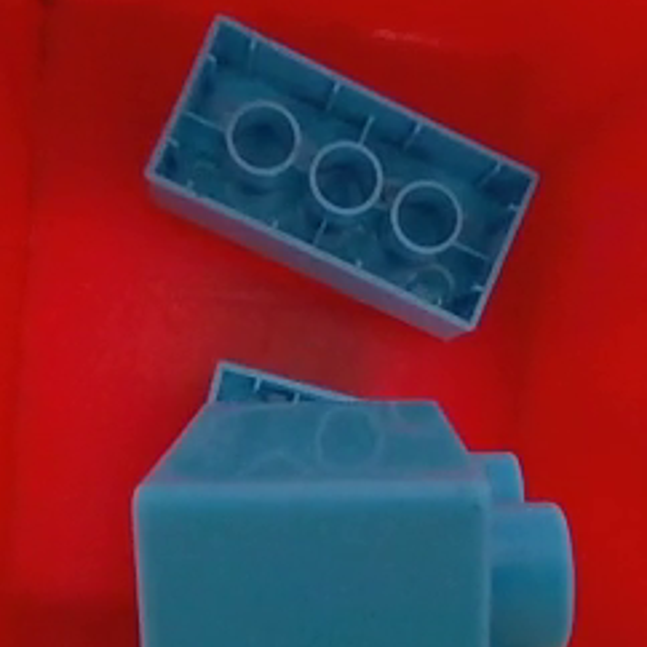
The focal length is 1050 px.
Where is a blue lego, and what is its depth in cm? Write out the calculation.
Location: (295, 161)
Edge pixels: (180, 104), (502, 260)
Size in the image = sqrt((502 - 180)^2 + (260 - 104)^2) = 358 px
Physical size ≈ 6.3 cm
Distance from the camera = focal length * physical size / size in the image = 1050 * 6.3 / 358 = 18.5 cm
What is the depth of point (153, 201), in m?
0.20
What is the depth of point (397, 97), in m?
0.20
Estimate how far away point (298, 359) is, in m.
0.21
